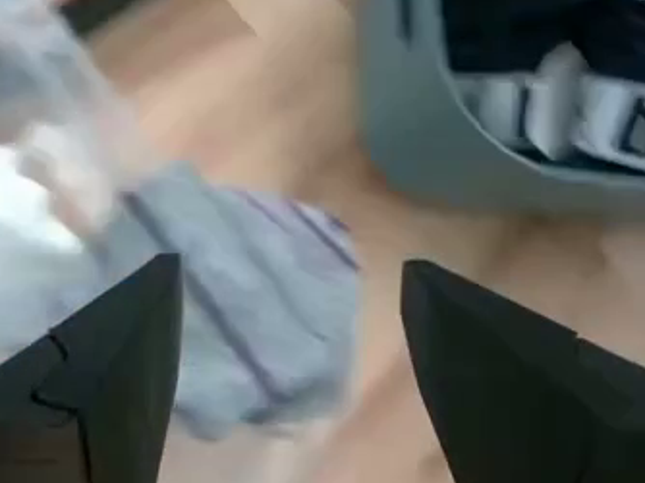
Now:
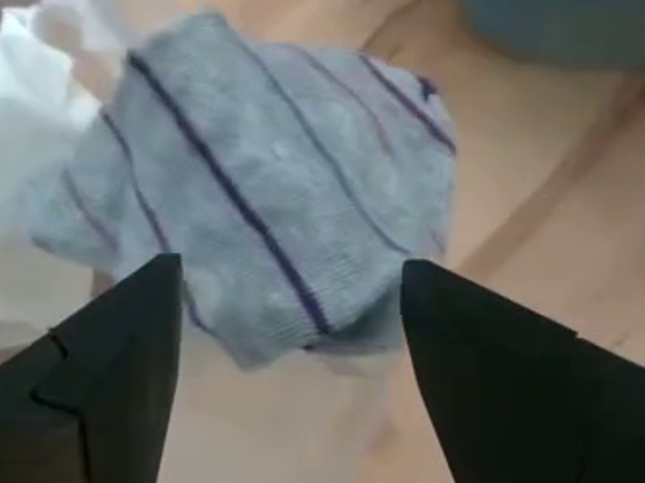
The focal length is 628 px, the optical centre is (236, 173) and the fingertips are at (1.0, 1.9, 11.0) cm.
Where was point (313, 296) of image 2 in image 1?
[262, 371]
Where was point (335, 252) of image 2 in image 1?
[277, 338]
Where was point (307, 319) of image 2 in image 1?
[257, 389]
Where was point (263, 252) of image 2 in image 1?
[221, 340]
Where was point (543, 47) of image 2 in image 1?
[434, 195]
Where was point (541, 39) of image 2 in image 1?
[432, 189]
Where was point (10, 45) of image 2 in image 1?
[1, 174]
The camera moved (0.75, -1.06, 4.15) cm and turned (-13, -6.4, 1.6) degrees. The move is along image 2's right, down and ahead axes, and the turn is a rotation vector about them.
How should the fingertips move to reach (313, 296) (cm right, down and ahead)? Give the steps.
Same point in image 1: (262, 371)
Lens distortion: small
Corrected for the turn = (262, 371) rotated by (13, 6.4, -1.6) degrees = (334, 222)
Parallax in y = 222 − 296 = -74 px
Pixels from centre = 222 − 173 = 49 px
Depth = (focal length × move down − pixels from centre × move ahead) ÷ parallax = (628 × (-1.06) − 49 × 4.15) ÷ (-74) = (-665.68 − 203.35) ÷ (-74) = -869.03 ÷ (-74) = 11.7 cm
Right of the camera = (x − centre x) × depth ÷ focal length = (313 − 236) × 11.7 ÷ 628 = 1.4 cm
Down from the camera = (y − centre y) × depth ÷ focal length = (296 − 173) × 11.7 ÷ 628 = 2.3 cm
From the fingertips = (right, down, depth) − fingertips = (1.4, 2.3, 11.7) − (1.0, 1.9, 11.0) = (0.4, 0.4, 0.7) cm
Between the fingers? maybe
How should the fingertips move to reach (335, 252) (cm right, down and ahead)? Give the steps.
Same point in image 1: (277, 338)
Lens distortion: small
Corrected for the turn = (277, 338) rotated by (13, 6.4, -1.6) degrees = (349, 191)
Parallax in y = 191 − 252 = -61 px
Pixels from centre = 191 − 173 = 18 px
Depth = (focal length × move down − pixels from centre × move ahead) ÷ parallax = (628 × (-1.06) − 18 × 4.15) ÷ (-61) = (-665.68 − 74.7) ÷ (-61) = -740.38 ÷ (-61) = 12.1 cm
Right of the camera = (x − centre x) × depth ÷ focal length = (335 − 236) × 12.1 ÷ 628 = 1.9 cm
Down from the camera = (y − centre y) × depth ÷ focal length = (252 − 173) × 12.1 ÷ 628 = 1.5 cm
From the fingertips = (right, down, depth) − fingertips = (1.9, 1.5, 12.1) − (1.0, 1.9, 11.0) = (0.9, -0.4, 1.1) cm
Between the fingers? maybe
